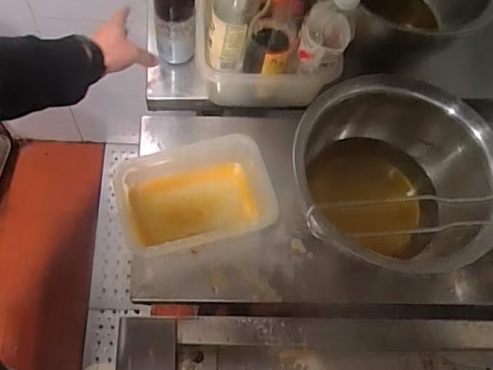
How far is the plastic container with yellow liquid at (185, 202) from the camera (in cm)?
65.7
